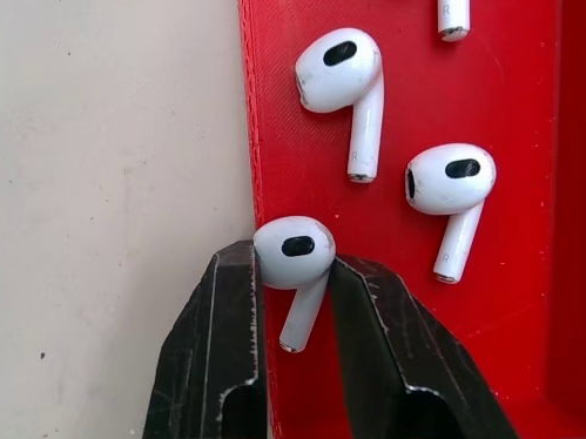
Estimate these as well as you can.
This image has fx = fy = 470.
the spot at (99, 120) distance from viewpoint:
10.0cm
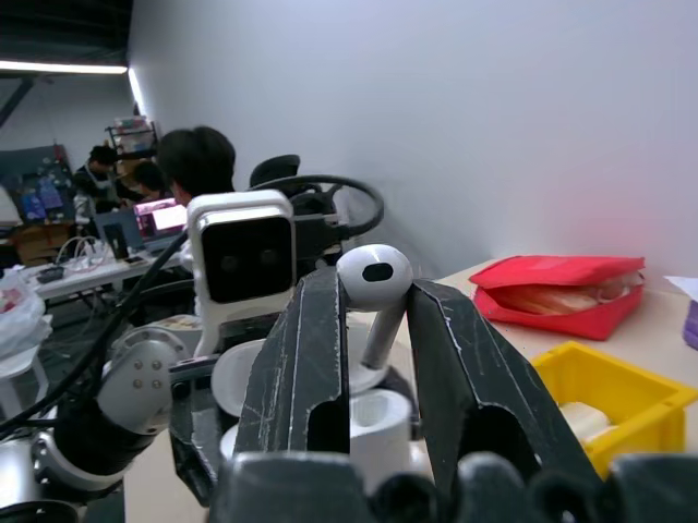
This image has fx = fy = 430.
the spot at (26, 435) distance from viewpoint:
27.7cm
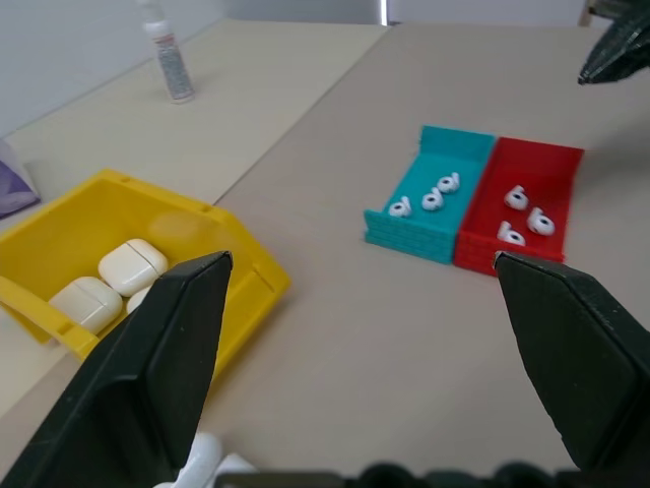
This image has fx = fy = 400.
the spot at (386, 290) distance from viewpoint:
29.1cm
